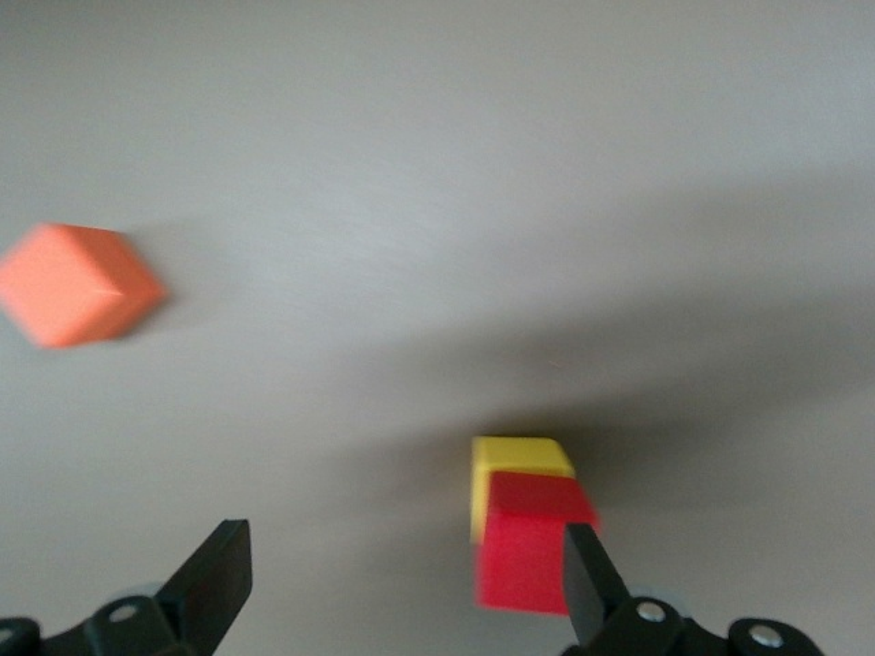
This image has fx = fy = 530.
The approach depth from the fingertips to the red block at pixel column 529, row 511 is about six centimetres.
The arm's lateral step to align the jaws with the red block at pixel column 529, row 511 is five centimetres right.
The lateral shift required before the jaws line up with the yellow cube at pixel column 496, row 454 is four centimetres right.
